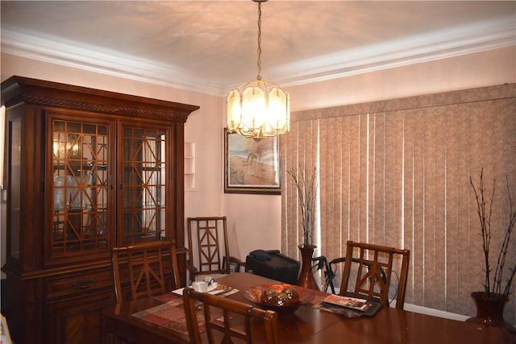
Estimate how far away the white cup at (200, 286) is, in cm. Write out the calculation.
Edges: (191, 286), (208, 286)
True span ≈ 9.7 cm
Apparent span = 208 - 191 = 17 px
Focal length ≈ 400 px
Depth = focal length · true span / apparent span = 400 · 9.7 / 17 = 228.2 cm
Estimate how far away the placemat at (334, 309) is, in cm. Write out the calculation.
Edges: (310, 298), (362, 313)
True span ≈ 28.7 cm
Apparent span = √((362 - 310)² + (313 - 298)²) = 54 px
Depth = focal length · true span / apparent span = 400 · 28.7 / 54 = 212.6 cm
